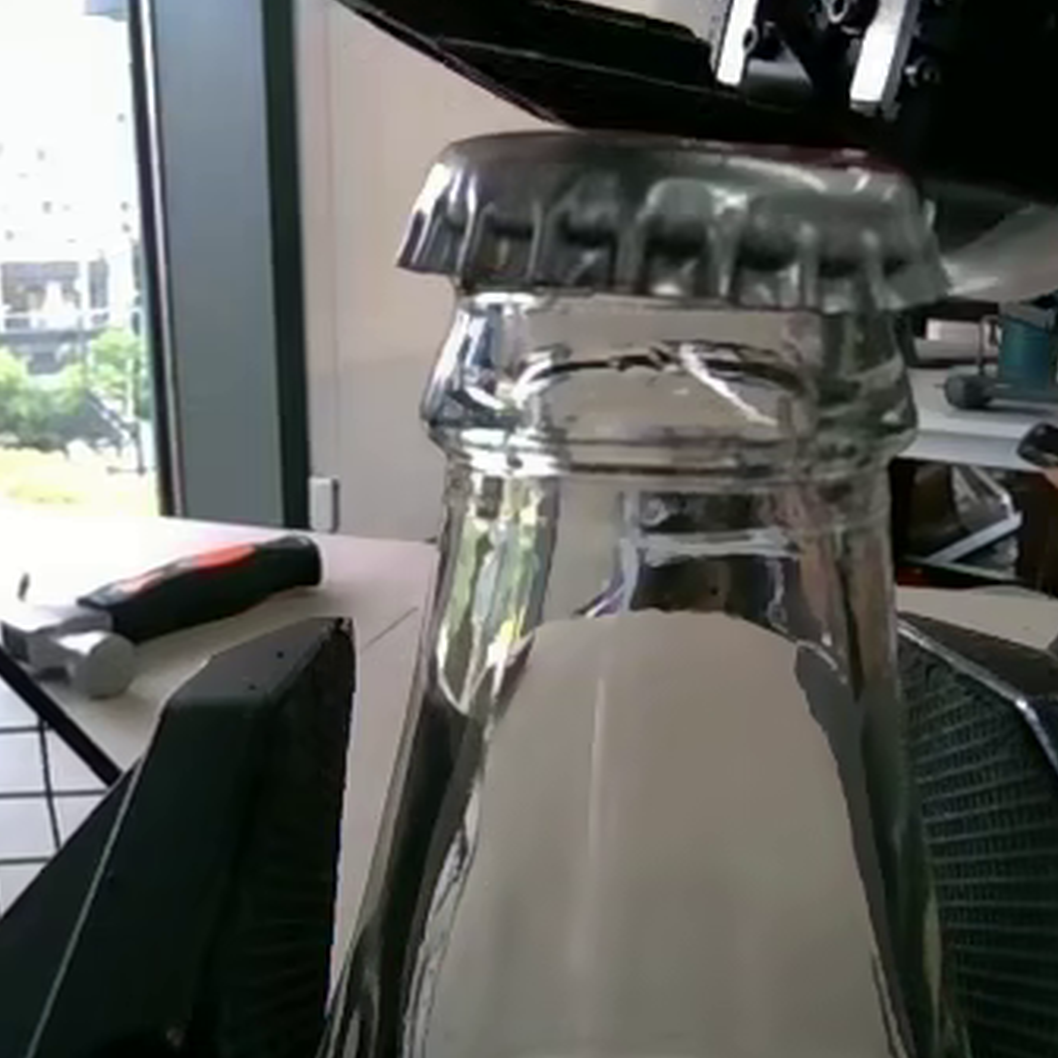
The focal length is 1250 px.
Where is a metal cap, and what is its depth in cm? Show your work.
Pixel: (533, 212)
Endpoints: (419, 206), (929, 235)
Apparent span = √((929 − 419)² + (235 − 206)²) = 511 px
True span ≈ 3.4 cm
Depth = focal length × true span ÷ apparent span = 1250 × 3.4 ÷ 511 = 8.3 cm
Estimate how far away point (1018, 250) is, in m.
0.162
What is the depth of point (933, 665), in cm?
9.1
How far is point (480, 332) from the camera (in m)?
0.082
